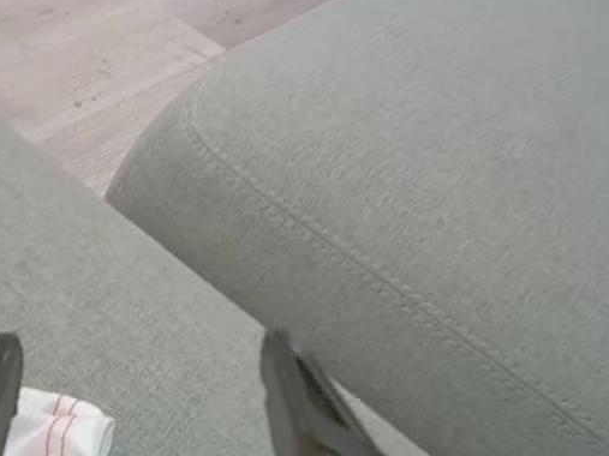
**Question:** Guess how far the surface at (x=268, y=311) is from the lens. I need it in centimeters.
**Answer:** The depth is 34.8 cm.

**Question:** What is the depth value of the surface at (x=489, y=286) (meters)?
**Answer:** About 0.338 m from the camera.

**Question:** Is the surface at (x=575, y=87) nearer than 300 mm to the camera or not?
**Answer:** no

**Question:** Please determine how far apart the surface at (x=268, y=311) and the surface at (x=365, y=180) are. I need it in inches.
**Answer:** approx 3.6 in

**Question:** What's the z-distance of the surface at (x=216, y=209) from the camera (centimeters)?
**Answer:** That's 35.4 cm.

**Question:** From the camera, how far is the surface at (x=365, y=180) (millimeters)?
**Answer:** Maybe 359 mm.

